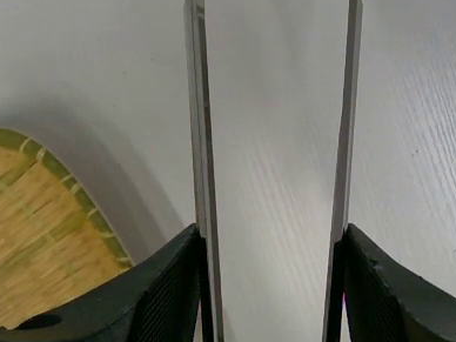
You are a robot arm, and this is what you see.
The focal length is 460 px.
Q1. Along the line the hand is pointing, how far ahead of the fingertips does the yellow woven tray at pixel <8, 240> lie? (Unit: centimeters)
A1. 7.2 centimeters

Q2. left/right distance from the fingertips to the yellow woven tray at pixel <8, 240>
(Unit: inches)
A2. 6.7 inches left

